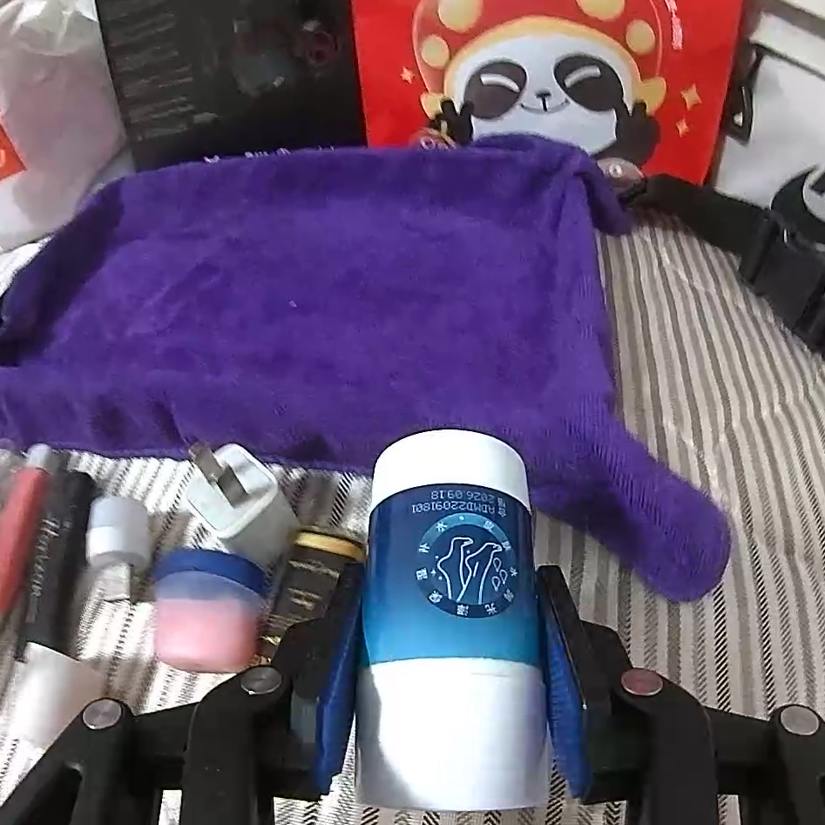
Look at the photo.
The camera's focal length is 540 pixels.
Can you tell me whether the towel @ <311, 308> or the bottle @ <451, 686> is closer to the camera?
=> The bottle
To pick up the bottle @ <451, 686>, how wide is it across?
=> 1.3in
